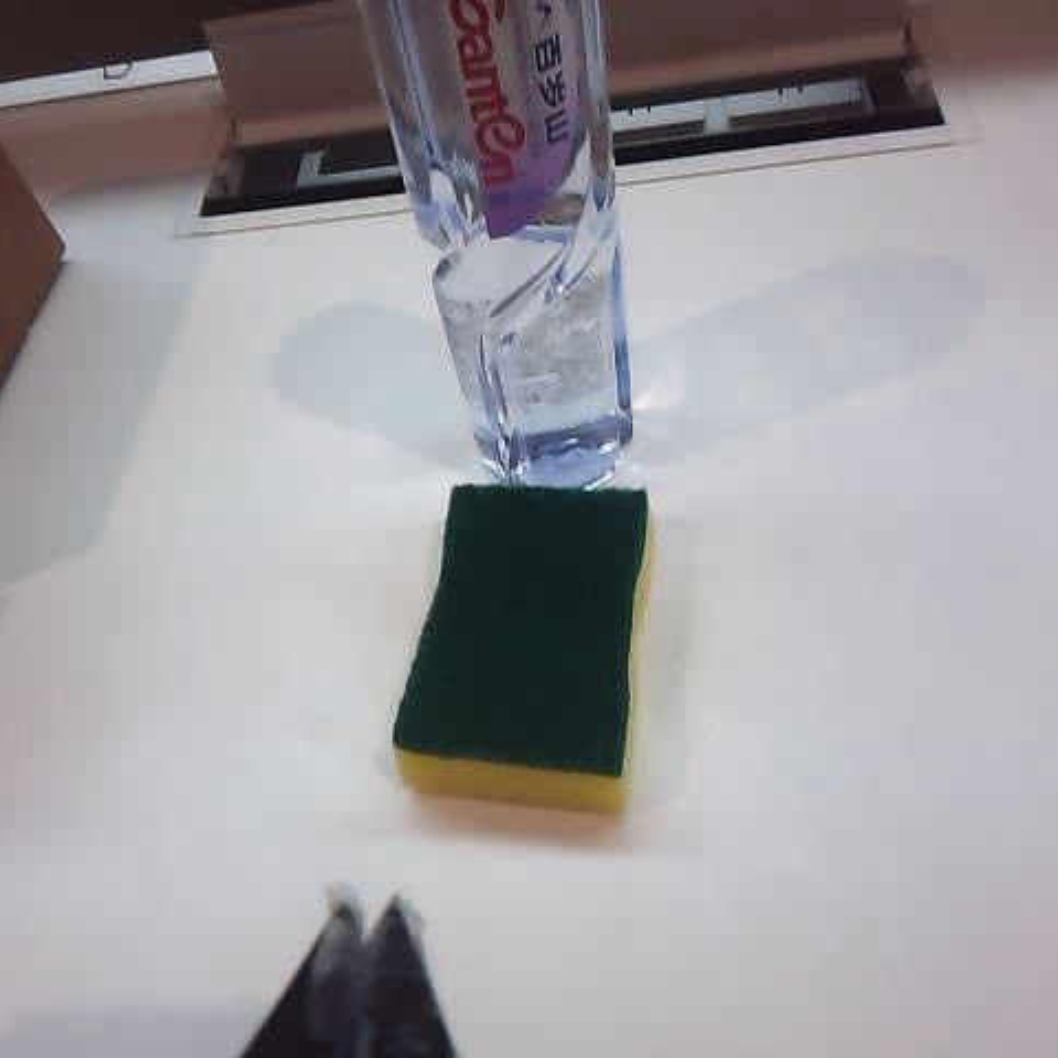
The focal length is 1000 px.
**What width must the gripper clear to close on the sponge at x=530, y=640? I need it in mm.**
67 mm

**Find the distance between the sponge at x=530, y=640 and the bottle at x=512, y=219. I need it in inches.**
4.9 in

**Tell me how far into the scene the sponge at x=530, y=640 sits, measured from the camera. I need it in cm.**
31.2 cm

